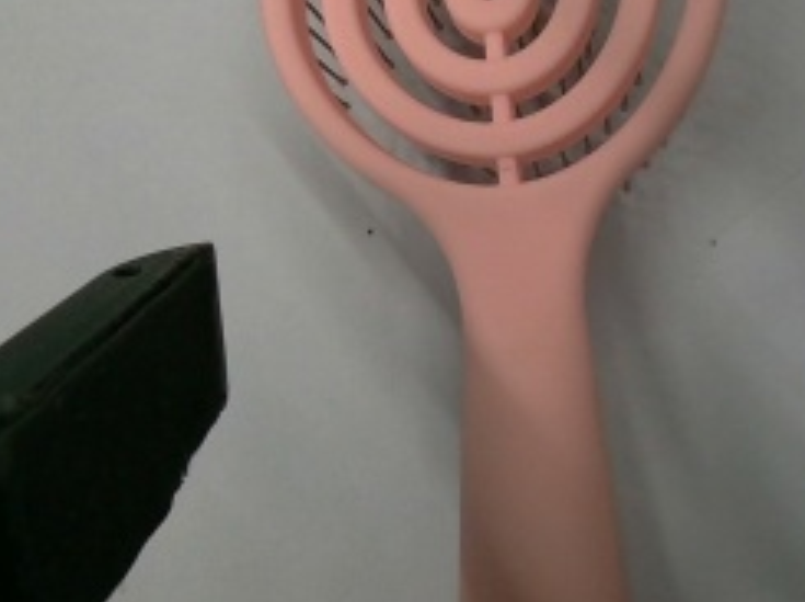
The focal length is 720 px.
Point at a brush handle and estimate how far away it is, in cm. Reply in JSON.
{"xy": [540, 527], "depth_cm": 9.9}
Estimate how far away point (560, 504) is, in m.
0.100
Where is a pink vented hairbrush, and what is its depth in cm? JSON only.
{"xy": [543, 113], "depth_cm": 10.8}
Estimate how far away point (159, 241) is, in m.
0.142
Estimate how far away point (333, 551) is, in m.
0.130
